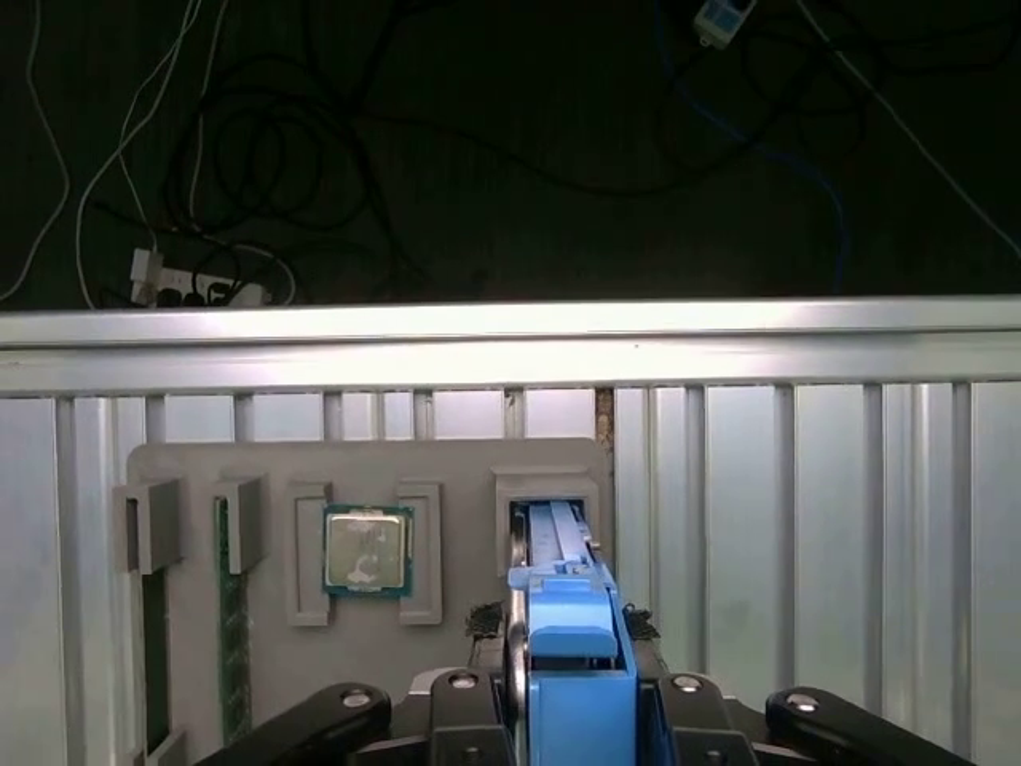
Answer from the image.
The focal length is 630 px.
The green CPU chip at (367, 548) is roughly 34 millimetres across.
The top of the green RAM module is 26 millimetres above the table.
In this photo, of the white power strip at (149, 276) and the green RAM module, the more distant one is the white power strip.
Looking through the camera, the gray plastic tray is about 268 millimetres away.
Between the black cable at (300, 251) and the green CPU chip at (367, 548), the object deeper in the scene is the black cable.
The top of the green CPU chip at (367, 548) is 21 millimetres above the table.
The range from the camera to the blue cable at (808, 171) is 1072 millimetres.
